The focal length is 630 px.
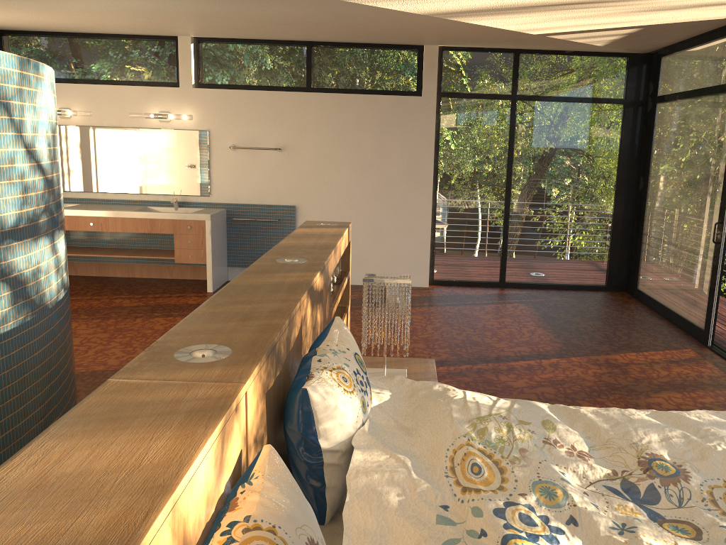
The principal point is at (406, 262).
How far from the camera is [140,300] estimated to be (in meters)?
5.78

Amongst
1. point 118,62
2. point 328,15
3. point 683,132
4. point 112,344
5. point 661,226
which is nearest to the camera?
point 328,15

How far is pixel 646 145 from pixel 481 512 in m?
5.75

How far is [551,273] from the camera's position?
22.3 ft

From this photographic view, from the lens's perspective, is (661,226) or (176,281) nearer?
(661,226)

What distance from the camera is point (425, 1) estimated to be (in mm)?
2683

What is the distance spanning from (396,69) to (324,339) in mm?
4832

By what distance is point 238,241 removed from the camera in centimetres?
659

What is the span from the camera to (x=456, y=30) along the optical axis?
393cm

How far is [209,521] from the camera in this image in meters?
1.16

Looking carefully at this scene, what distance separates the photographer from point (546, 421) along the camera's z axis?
6.74 ft

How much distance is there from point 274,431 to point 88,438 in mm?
684

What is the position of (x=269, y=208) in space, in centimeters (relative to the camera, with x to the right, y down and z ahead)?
(-144, -56, 653)

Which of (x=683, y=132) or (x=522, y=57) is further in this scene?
(x=522, y=57)

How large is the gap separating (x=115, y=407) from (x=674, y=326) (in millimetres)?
5213

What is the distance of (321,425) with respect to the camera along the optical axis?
1700 millimetres

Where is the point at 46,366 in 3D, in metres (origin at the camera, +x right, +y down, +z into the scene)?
(-1.19, 0.34, 2.06)

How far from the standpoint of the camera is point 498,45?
570cm

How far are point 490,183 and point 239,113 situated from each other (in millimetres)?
2682

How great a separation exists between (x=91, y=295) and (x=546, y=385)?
4308mm

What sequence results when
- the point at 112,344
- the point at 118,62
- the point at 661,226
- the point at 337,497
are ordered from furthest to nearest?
the point at 118,62 → the point at 661,226 → the point at 112,344 → the point at 337,497

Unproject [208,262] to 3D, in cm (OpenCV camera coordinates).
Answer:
(-193, 0, 610)

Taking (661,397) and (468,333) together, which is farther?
(468,333)
